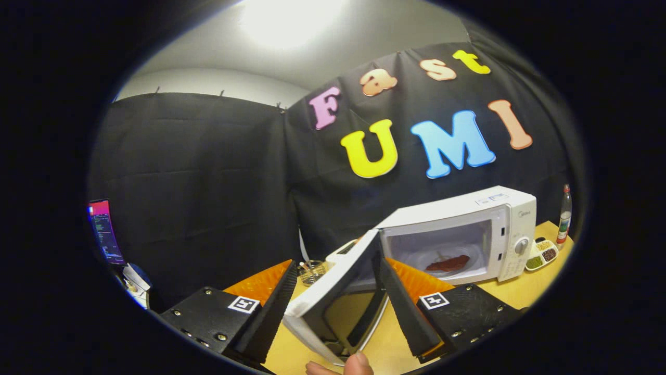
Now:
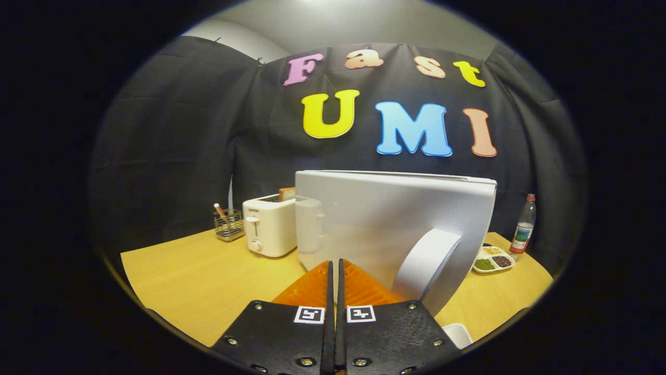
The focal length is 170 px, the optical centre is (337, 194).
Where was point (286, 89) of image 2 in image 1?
[321, 133]
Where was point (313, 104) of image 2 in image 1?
[353, 144]
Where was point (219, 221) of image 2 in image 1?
[306, 275]
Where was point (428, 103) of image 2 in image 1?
[457, 112]
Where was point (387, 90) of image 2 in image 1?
[414, 110]
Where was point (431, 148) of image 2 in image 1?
[475, 159]
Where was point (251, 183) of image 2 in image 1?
[319, 230]
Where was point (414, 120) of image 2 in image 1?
[451, 134]
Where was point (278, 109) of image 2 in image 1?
[322, 156]
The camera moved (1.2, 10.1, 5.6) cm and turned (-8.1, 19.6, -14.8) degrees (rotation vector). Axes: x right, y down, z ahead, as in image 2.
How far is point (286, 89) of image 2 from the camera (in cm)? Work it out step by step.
Same point in image 1: (321, 133)
Lens distortion: too large to triangulate
Depth by eye ≈ 82.3 cm
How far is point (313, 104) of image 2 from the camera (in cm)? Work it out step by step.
Same point in image 1: (353, 144)
Lens distortion: too large to triangulate
Depth by eye ≈ 78.1 cm
